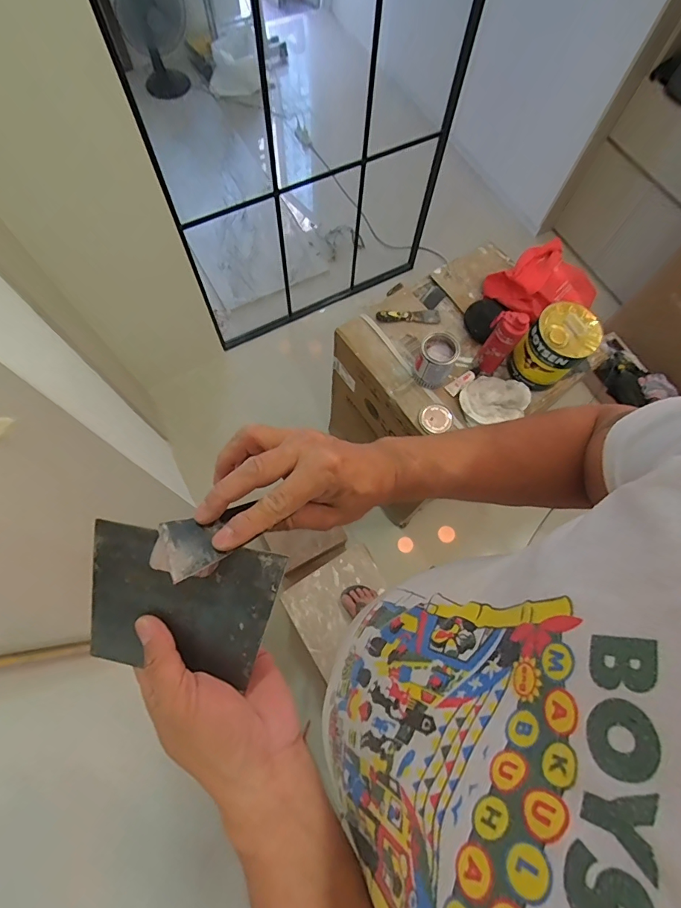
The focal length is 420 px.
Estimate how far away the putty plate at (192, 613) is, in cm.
29.3
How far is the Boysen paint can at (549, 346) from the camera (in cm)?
111.3
